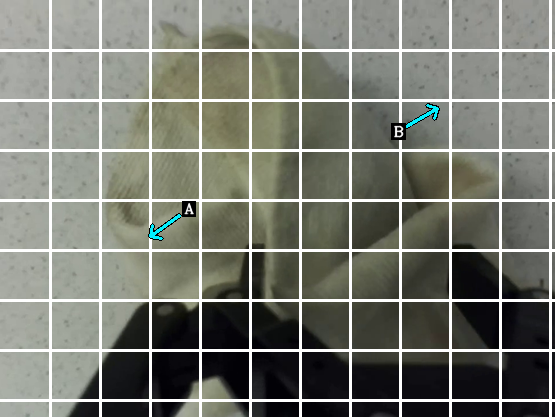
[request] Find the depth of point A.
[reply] I'd say 18.4 cm.
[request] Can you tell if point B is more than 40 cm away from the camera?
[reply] No
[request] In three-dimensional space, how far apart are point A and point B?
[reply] They're about 13.8 cm apart.
